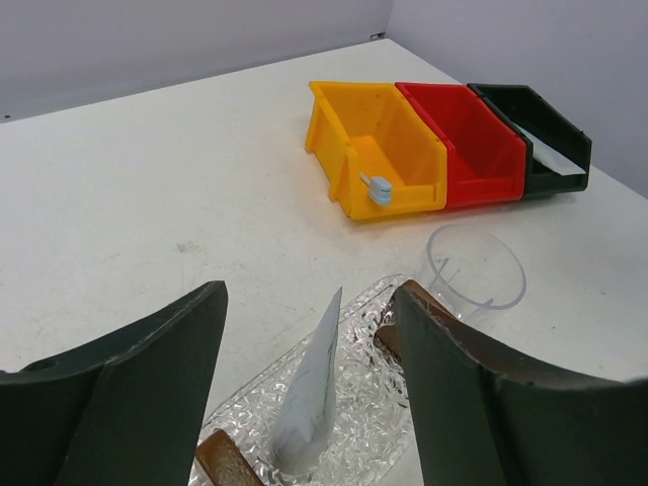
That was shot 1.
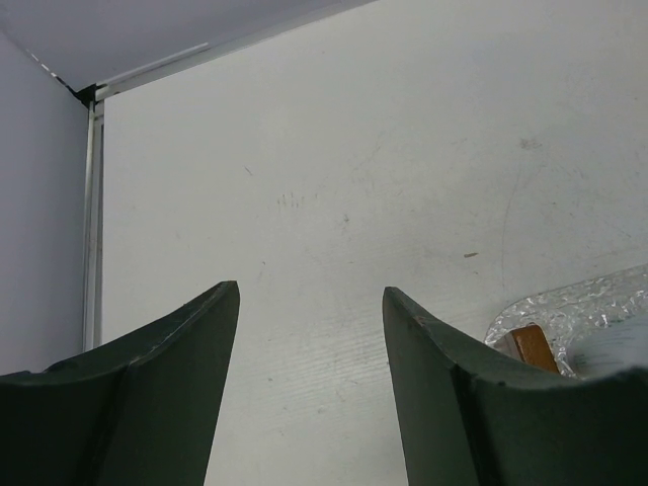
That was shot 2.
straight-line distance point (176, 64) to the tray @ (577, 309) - 56.4 centimeters
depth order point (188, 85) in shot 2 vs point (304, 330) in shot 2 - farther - point (188, 85) in shot 2
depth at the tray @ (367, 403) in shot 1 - 31.8 centimeters
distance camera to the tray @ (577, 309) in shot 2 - 32.8 centimeters
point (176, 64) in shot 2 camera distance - 55.2 centimeters
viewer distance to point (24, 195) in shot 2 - 45.6 centimeters
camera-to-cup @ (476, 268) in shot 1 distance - 36.2 centimeters
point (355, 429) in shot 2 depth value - 33.9 centimeters
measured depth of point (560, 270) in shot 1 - 46.9 centimeters
